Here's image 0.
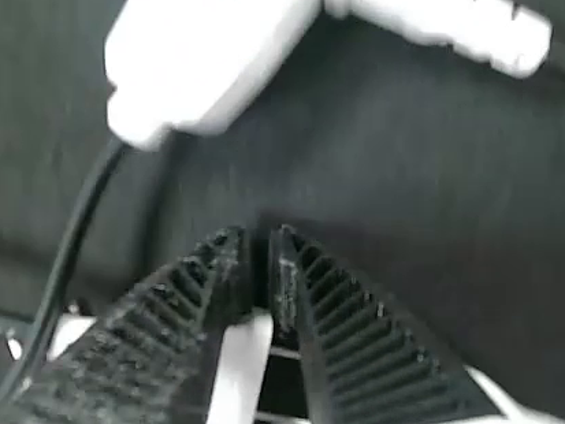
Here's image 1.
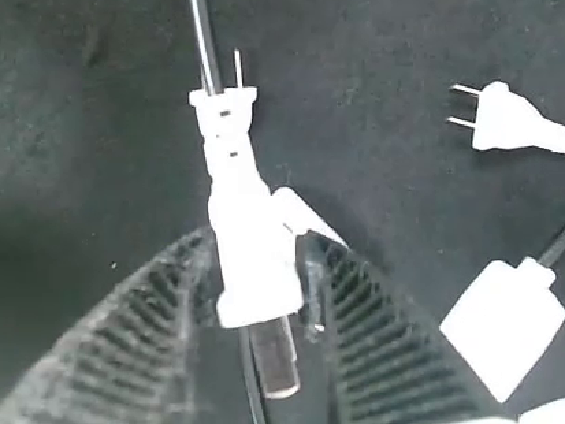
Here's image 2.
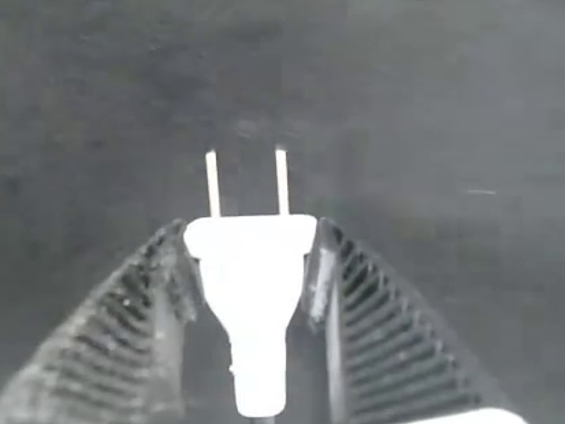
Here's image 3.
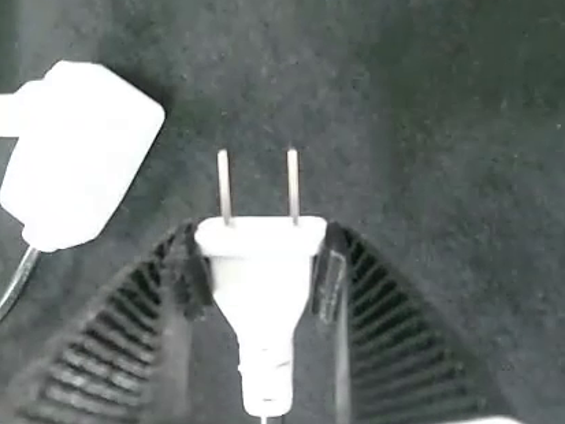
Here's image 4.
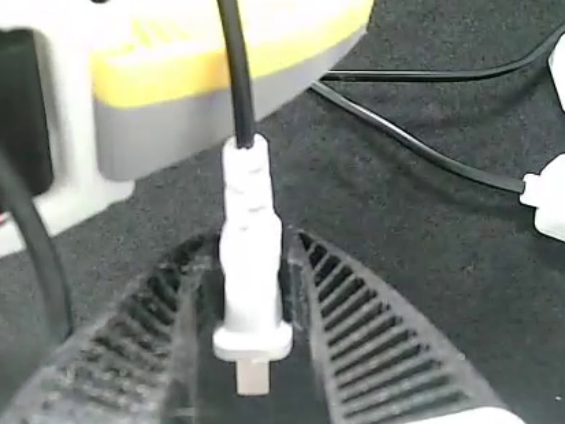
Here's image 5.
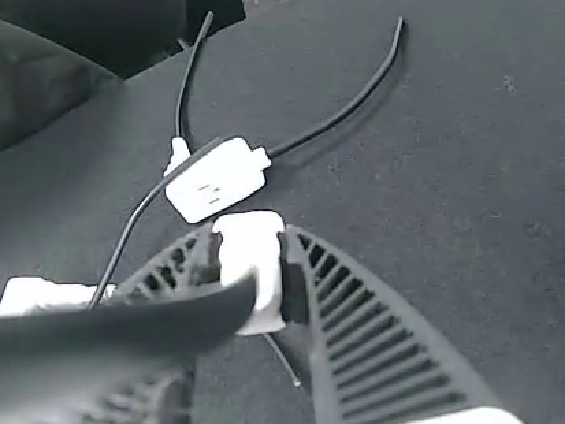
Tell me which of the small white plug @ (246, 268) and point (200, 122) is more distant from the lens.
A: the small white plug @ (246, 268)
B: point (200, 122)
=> B
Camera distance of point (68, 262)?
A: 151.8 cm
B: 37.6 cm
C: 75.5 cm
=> B
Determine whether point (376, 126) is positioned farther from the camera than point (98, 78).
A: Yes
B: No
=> B
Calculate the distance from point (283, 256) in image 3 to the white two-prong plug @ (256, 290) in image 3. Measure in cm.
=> 0.9 cm
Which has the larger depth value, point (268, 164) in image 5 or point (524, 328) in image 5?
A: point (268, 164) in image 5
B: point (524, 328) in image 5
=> A
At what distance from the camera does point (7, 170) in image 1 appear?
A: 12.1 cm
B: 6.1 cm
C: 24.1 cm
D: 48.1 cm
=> C
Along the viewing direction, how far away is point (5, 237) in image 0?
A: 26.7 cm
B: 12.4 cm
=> B
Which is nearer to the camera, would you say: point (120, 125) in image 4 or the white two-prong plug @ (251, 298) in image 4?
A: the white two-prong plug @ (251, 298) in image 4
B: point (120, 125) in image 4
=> B
